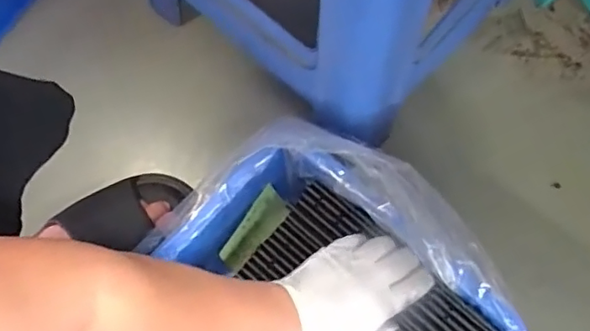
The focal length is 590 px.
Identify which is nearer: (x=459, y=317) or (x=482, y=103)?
(x=459, y=317)

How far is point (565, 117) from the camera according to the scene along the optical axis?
0.70m

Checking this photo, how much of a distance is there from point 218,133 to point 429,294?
31.7 centimetres

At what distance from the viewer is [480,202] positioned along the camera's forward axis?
0.67m

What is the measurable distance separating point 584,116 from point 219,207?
0.46 meters

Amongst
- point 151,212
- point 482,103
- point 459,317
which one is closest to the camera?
point 459,317

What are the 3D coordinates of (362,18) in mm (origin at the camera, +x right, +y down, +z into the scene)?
(55, -118, 473)

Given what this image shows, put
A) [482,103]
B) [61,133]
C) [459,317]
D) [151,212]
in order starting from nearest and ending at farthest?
1. [61,133]
2. [459,317]
3. [151,212]
4. [482,103]

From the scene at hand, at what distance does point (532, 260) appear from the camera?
2.126ft

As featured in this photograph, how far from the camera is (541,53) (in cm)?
72.6

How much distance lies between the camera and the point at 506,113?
2.298ft

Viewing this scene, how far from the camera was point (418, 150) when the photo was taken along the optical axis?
0.68 metres

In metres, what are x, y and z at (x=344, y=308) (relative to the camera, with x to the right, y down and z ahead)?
(0.041, 0.121, 0.493)

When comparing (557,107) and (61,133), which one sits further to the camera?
(557,107)

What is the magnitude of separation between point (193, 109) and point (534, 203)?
0.42 metres

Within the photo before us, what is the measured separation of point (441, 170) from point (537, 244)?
5.23 inches

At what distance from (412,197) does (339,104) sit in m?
0.12

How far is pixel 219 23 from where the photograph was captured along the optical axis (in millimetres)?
622

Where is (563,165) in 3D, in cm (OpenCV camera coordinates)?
(31.6, 0.0, 68.9)

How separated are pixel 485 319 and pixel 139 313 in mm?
357

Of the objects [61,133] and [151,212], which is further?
[151,212]

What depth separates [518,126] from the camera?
0.70 metres

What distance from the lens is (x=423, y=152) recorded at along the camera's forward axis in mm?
679
